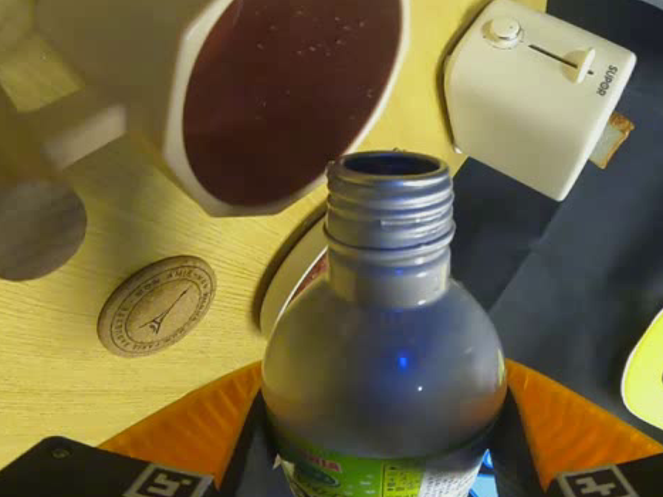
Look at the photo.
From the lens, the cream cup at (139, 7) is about 74 mm away.
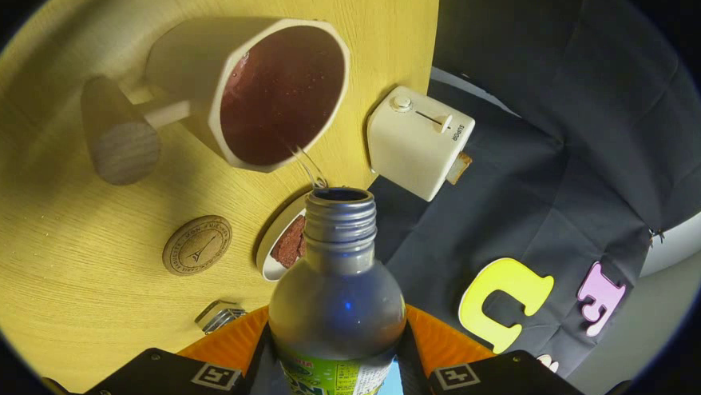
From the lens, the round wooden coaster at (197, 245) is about 230 mm away.
